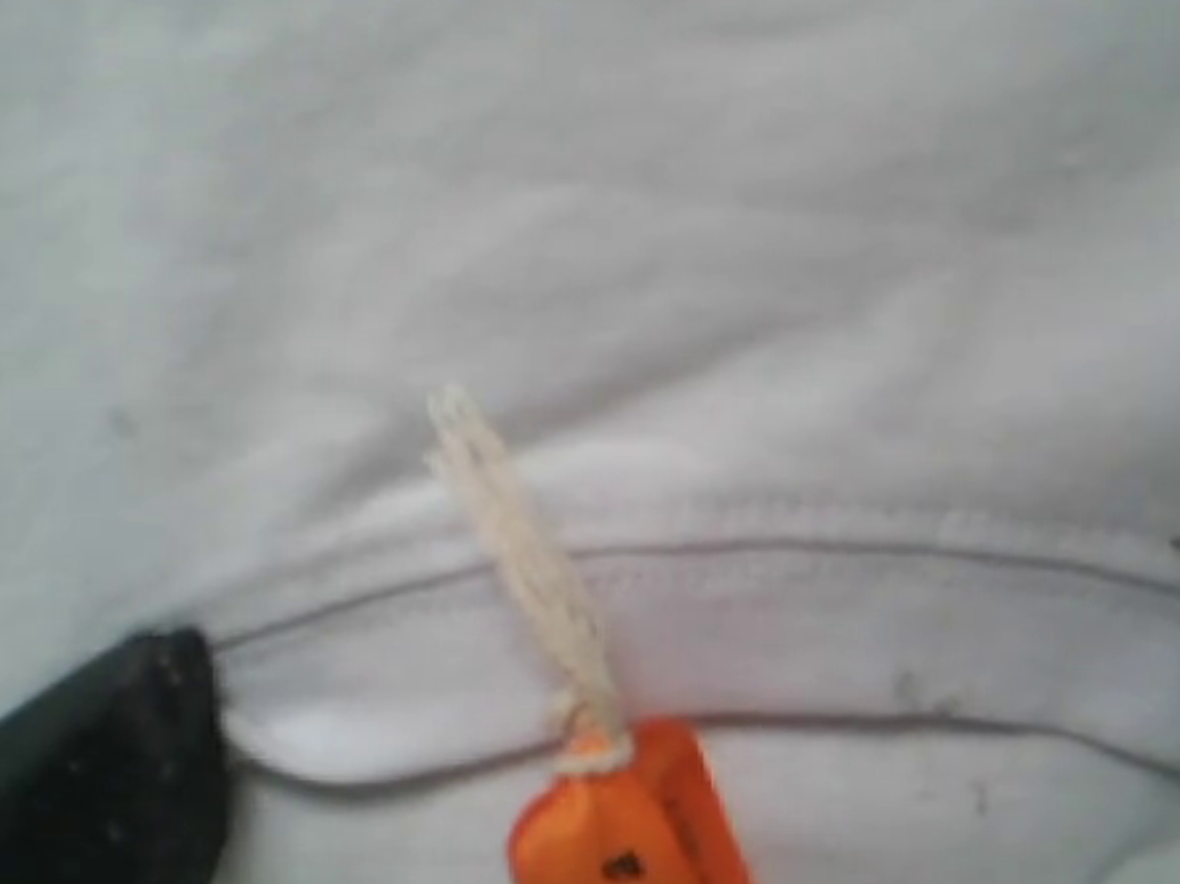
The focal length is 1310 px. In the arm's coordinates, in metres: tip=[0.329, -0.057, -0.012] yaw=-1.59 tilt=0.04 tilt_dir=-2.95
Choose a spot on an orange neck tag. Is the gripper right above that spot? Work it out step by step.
Orange neck tag: at (653, 872)
Where the gripper would land: (732, 721)
Error right in the image ≈ -0.006 m
Error up in the image ≈ 0.002 m
Image right, in the arm's axes = (cos(yaw), sin(yaw)) = (cos(-1.59), sin(-1.59)) = (-0.019, -1.000)
Image up, in the arm's axes = (-sin(yaw), cos(yaw)) = (1.000, -0.019)
Move = error right * image right + error up * image up = -0.006 * (-0.019, -1.000) + 0.002 * (1.000, -0.019) = (0.002, 0.006) m
New position = tip + move = (0.329, -0.057) + (0.002, 0.006) = (0.331, -0.051) m
Distance to move = sqrt(0.002^2 + 0.006^2) = 0.006 m
Lined up (within 0.02 m)? 0.006 < 0.02, so yes
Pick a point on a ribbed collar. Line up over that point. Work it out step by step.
Ribbed collar: at (800, 621)
Where the gripper would land: (732, 721)
Error right in the image ≈ 0.007 m
Error up in the image ≈ 0.008 m
Image right, in the arm's axes = (cos(yaw), sin(yaw)) = (cos(-1.59), sin(-1.59)) = (-0.019, -1.000)
Image up, in the arm's axes = (-sin(yaw), cos(yaw)) = (1.000, -0.019)
Move = error right * image right + error up * image up = 0.007 * (-0.019, -1.000) + 0.008 * (1.000, -0.019) = (0.008, -0.007) m
New position = tip + move = (0.329, -0.057) + (0.008, -0.007) = (0.337, -0.064) m
Distance to move = sqrt(0.008^2 + (-0.007)^2) = 0.011 m
Lined up before moving (within 0.02 m)? 0.011 < 0.02, so yes
